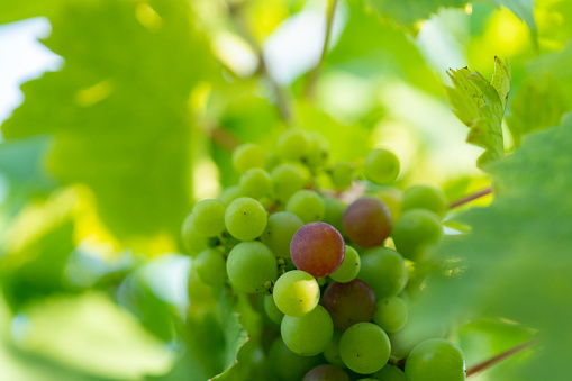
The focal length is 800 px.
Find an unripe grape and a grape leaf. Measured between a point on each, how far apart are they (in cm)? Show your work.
Unripe grape: at (364, 347), depth ≈ 20.1 cm
Grape leaf: at (481, 107), depth ≈ 20.6 cm
Difference in the image plane ≈ 6.8 cm
Depth difference = 20.6 − 20.1 = 0.5 cm
Distance = √(difference in the image plane² + depth difference²) = √(6.8² + 0.5²) = 6.8 cm
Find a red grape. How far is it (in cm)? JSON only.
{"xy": [317, 248], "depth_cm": 19.6}
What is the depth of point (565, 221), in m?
0.17
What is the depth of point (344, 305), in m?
0.21
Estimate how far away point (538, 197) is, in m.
0.17
